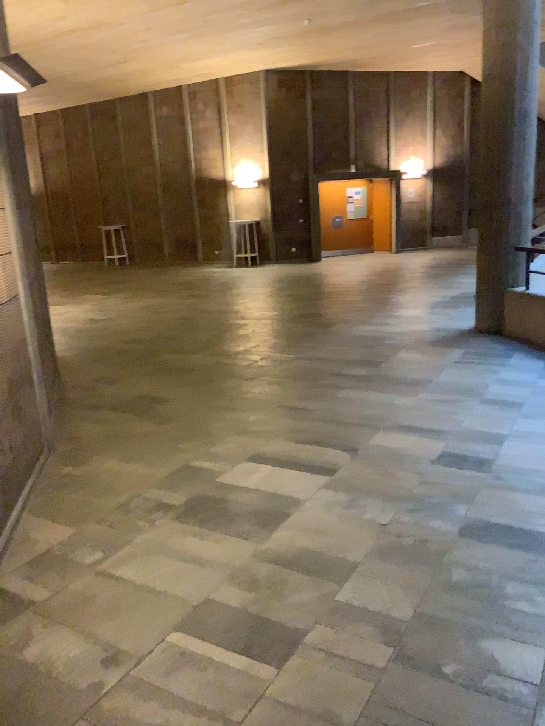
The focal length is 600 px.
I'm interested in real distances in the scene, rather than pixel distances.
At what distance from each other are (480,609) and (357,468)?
52.4 inches

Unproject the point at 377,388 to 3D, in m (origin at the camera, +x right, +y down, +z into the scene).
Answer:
(0.86, 0.27, 4.89)

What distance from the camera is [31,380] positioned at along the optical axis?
3539 mm

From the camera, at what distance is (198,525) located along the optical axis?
296cm

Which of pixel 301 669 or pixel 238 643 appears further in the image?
pixel 238 643

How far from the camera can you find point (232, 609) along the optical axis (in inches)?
90.8

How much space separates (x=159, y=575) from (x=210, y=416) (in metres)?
2.00

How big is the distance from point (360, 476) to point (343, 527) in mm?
568

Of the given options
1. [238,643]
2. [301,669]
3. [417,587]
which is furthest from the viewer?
[417,587]

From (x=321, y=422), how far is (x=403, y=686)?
2.43 m

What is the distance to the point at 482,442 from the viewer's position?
3727 mm

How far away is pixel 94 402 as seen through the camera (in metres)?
4.89

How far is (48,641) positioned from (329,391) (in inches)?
122

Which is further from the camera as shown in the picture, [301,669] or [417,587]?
[417,587]

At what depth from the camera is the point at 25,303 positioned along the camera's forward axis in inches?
140

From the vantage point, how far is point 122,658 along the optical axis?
2.09m

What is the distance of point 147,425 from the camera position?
4.37 meters

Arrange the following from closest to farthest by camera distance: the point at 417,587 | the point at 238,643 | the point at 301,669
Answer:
the point at 301,669 < the point at 238,643 < the point at 417,587

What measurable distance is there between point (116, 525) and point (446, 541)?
5.19ft

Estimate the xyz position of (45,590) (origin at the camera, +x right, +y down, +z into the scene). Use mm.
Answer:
(-937, 975, 2504)

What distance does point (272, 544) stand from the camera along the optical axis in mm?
2748

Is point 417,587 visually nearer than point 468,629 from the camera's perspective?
No

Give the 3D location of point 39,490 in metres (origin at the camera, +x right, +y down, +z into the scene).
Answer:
(-1.31, 0.77, 3.41)
